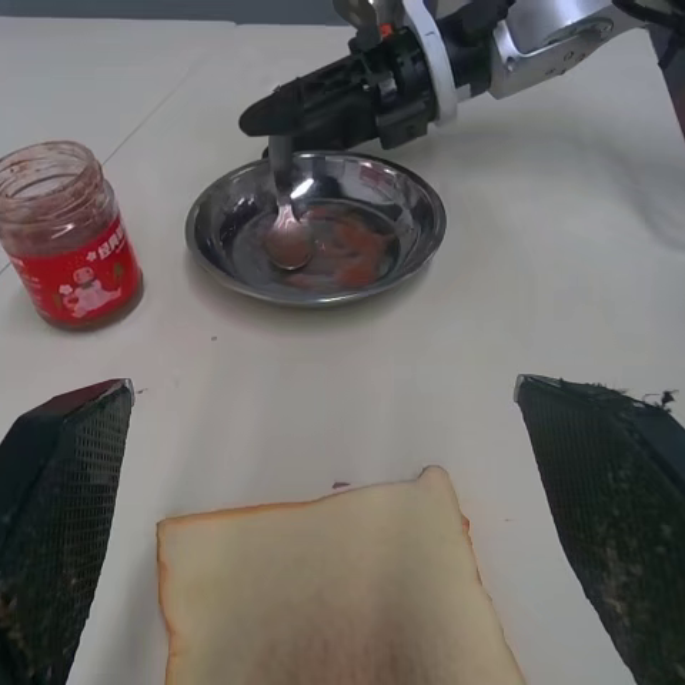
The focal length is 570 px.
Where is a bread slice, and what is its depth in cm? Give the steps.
Position in the image: (347, 588)
Edges: (160, 586), (477, 576)
Size in the image = sqrt((477 - 160)**2 + (586 - 576)**2) = 317 px
True size ~ 10.5 cm
Depth = focal length * true size / size in the image = 570 * 10.5 / 317 = 18.9 cm
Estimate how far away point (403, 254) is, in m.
0.30
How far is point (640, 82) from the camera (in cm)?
43.7
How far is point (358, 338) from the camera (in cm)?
27.6
